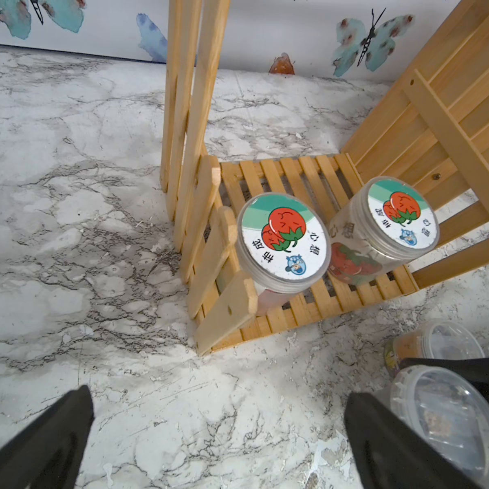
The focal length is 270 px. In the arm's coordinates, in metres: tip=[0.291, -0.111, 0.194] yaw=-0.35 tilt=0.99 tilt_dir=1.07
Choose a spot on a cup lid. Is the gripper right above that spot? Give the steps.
Cup lid: at (283, 235)
Spot straight below the gripper: (173, 407)
Error right in the picture ≈ 0.072 m
Error up in the picture ≈ 0.116 m
Picture right, in the arm's axes = (cos(yaw), sin(yaw)) = (cos(-0.35), sin(-0.35)) = (0.939, -0.343)
Picture up, in the arm's axes = (-sin(yaw), cos(yaw)) = (0.343, 0.939)
Move = error right * picture right + error up * picture up = 0.072 * (0.939, -0.343) + 0.116 * (0.343, 0.939) = (0.107, 0.084) m
Target = tip + move = (0.291, -0.111) + (0.107, 0.084) = (0.398, -0.027) m
Length of the move = sqrt(0.107^2 + 0.084^2) = 0.136 m
Lined up (within 0.02 m)? 0.136 >= 0.02, so no
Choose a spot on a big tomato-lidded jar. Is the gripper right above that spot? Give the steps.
Big tomato-lidded jar: at (383, 230)
Spot straight below the gripper: (173, 407)
Error right in the picture ≈ 0.171 m
Error up in the picture ≈ 0.133 m
Picture right, in the arm's axes = (cos(yaw), sin(yaw)) = (cos(-0.35), sin(-0.35)) = (0.939, -0.343)
Picture up, in the arm's axes = (-sin(yaw), cos(yaw)) = (0.343, 0.939)
Move = error right * picture right + error up * picture up = 0.171 * (0.939, -0.343) + 0.133 * (0.343, 0.939) = (0.206, 0.066) m
Target = tip + move = (0.291, -0.111) + (0.206, 0.066) = (0.497, -0.045) m
Length of the move = sqrt(0.206^2 + 0.066^2) = 0.216 m
Lined up (within 0.02 m)? 0.216 >= 0.02, so no
